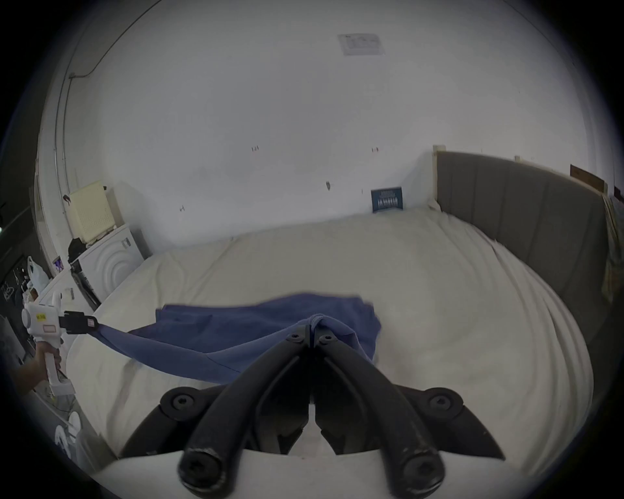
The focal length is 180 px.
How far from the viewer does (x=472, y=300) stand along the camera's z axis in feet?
0.99

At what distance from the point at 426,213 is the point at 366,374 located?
2.939 feet

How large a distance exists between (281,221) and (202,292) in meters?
0.62

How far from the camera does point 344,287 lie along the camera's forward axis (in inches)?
18.37

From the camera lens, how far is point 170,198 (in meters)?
1.02

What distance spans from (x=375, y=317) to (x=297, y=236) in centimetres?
55.4

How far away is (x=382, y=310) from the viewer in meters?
0.37

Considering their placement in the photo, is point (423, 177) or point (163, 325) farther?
point (423, 177)

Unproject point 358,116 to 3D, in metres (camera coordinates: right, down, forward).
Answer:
(0.233, -0.664, 0.749)

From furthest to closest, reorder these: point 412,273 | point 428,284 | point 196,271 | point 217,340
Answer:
point 196,271 → point 412,273 → point 428,284 → point 217,340

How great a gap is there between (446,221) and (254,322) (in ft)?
2.55

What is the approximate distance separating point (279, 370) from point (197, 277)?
760 millimetres

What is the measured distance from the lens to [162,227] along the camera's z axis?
3.725ft

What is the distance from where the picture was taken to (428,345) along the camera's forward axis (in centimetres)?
26.6

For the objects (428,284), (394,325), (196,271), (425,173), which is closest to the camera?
(394,325)

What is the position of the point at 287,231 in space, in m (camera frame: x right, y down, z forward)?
(-0.123, -0.091, 0.922)

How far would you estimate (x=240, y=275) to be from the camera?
0.62m

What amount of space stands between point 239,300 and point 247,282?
8.3cm

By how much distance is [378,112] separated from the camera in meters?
0.72

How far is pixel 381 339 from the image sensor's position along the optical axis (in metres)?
0.31

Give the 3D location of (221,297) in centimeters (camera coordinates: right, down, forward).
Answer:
(-28.4, 15.0, 52.4)

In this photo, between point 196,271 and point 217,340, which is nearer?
point 217,340

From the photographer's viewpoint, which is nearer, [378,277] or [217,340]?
[217,340]
